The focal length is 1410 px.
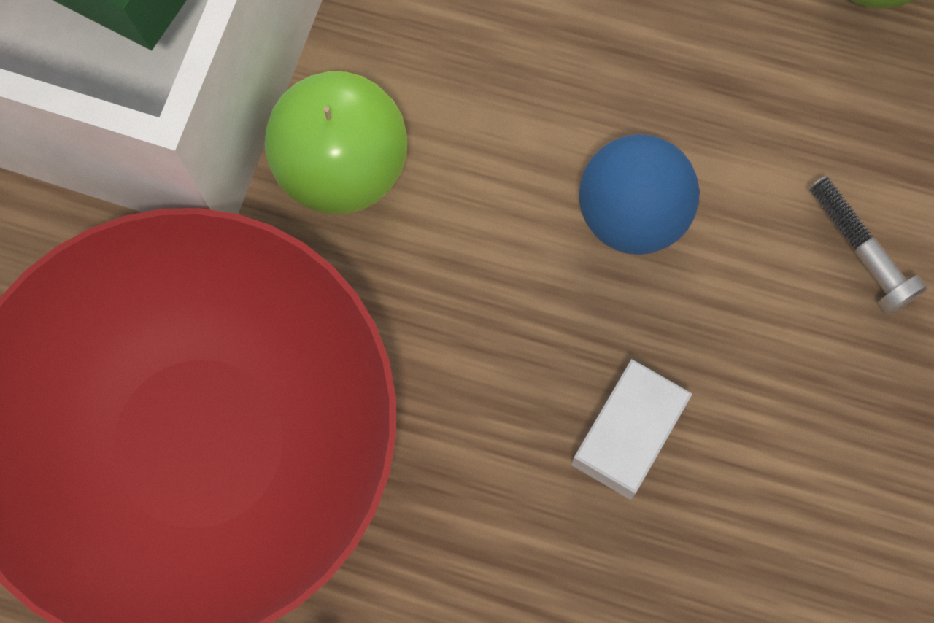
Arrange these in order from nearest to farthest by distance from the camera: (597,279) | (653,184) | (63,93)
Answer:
(63,93) < (653,184) < (597,279)

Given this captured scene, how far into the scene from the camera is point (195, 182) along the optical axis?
62.1 centimetres

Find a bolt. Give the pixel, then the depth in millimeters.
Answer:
(867, 249), 673 millimeters

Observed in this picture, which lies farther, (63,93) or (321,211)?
(321,211)

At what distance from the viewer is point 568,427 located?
2.202ft

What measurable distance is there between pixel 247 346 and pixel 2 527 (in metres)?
0.138

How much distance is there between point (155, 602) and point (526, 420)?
18.9 centimetres

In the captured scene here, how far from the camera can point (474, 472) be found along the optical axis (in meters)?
0.666

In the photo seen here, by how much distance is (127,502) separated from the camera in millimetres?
661

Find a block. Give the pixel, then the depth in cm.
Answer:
(631, 429), 64.4 cm

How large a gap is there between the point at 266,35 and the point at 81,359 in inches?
6.91

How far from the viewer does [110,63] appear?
721 millimetres

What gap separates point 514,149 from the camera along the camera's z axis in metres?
0.708

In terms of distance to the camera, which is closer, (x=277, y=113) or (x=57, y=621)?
(x=57, y=621)

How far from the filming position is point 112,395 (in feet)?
2.210

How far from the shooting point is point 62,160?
2.154 feet

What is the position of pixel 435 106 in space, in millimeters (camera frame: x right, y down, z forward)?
(-16, -103, 715)

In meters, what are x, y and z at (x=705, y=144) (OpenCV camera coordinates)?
(0.119, -0.084, 0.707)

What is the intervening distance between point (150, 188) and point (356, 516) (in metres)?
0.179
